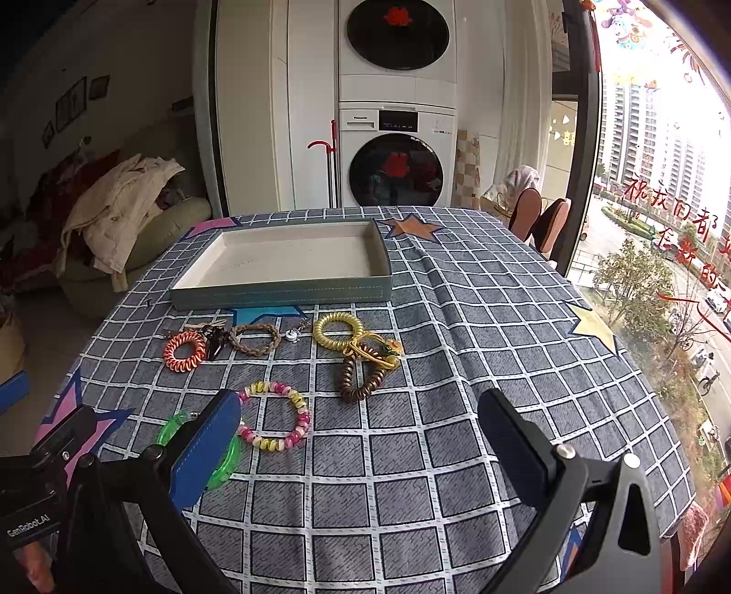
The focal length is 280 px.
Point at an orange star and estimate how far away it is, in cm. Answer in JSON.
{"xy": [412, 225], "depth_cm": 55.3}
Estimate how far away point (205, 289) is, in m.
0.314
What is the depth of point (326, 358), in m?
0.268
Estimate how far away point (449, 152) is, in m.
1.244
